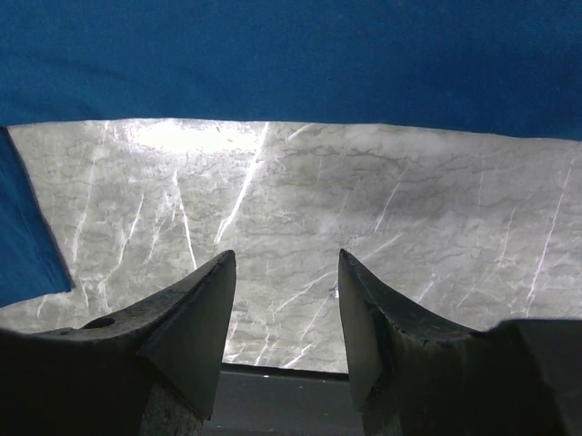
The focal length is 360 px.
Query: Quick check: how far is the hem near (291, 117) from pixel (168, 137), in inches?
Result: 2.6 inches
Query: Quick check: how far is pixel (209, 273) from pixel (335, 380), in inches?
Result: 7.3 inches
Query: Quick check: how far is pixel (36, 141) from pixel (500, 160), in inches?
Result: 9.7 inches
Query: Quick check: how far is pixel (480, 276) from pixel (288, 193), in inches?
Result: 4.9 inches
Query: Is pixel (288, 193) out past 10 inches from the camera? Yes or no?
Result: No
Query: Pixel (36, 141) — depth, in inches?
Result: 7.7 inches
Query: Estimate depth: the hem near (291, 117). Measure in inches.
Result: 7.0 inches
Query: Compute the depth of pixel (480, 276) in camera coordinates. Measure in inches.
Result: 8.4 inches
